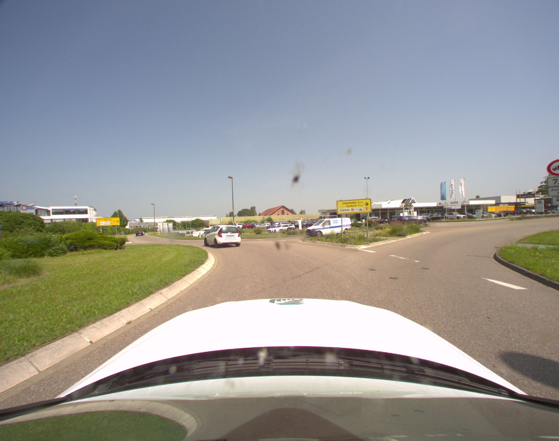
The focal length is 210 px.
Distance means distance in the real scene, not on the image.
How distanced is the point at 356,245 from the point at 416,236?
7.88m

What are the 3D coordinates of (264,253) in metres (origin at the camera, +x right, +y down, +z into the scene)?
(-0.94, 1.72, 10.53)

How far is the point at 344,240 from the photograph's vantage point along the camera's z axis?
46.3 ft

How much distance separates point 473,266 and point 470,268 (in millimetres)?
469

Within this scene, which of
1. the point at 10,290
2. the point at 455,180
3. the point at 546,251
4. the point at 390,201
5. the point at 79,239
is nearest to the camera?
the point at 10,290

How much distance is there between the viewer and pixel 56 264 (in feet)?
23.7

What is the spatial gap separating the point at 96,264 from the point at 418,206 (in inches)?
2640

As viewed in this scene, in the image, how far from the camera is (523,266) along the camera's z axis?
19.6ft

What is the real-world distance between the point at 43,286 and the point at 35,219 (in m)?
44.4

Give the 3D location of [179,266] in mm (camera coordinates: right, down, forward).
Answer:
(-3369, 1496, 6754)

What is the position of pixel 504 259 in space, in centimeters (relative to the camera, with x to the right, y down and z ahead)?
(747, 136, 706)

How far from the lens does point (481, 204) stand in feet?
197

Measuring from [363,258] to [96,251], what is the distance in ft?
47.7

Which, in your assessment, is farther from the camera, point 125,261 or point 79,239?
point 79,239

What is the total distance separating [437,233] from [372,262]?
15323 millimetres

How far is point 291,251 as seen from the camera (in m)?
11.0

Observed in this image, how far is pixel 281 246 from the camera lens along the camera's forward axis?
14.1 metres

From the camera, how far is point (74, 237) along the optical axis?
12.0 meters

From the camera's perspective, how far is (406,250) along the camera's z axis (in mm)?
10164

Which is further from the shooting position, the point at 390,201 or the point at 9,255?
the point at 390,201

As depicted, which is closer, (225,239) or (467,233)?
(225,239)

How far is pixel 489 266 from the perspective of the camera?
22.0ft

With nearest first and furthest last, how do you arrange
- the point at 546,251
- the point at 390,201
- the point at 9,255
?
the point at 9,255
the point at 546,251
the point at 390,201
